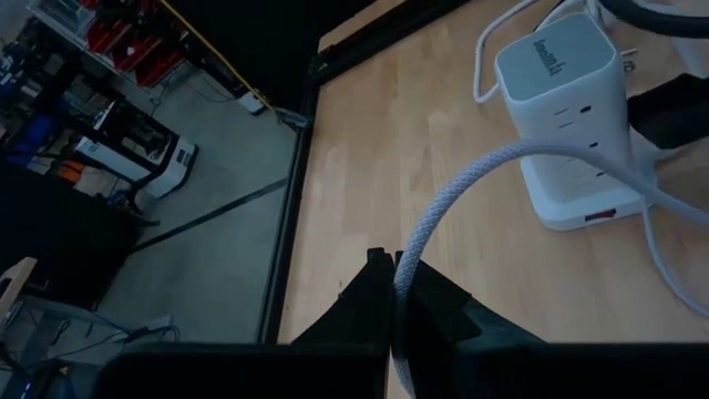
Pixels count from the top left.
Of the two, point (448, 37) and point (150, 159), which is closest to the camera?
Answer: point (448, 37)
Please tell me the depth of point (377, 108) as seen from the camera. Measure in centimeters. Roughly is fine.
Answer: about 56cm
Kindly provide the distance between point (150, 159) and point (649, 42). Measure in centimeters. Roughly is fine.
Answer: about 346cm
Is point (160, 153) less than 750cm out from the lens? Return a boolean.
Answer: true
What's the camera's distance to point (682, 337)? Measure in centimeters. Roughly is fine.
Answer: about 23cm
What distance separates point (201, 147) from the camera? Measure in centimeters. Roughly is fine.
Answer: about 334cm
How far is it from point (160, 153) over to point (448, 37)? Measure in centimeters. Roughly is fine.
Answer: about 323cm
